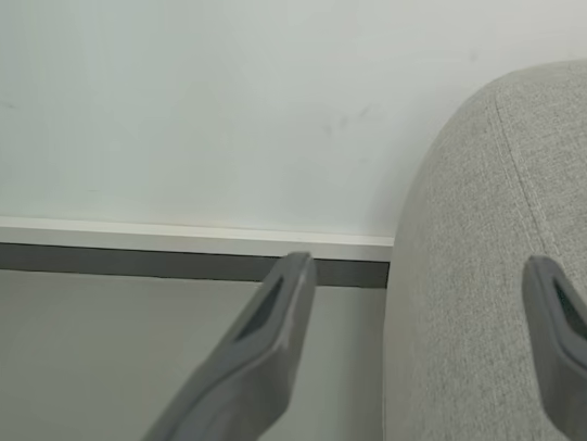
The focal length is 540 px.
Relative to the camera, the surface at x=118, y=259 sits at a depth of 0.614 m.
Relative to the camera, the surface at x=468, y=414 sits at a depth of 0.169 m.
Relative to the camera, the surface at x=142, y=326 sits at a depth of 0.567 m.
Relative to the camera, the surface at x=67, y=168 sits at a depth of 0.560 m.
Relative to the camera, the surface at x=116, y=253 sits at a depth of 0.612 m.
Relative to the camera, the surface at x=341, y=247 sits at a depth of 0.565 m.
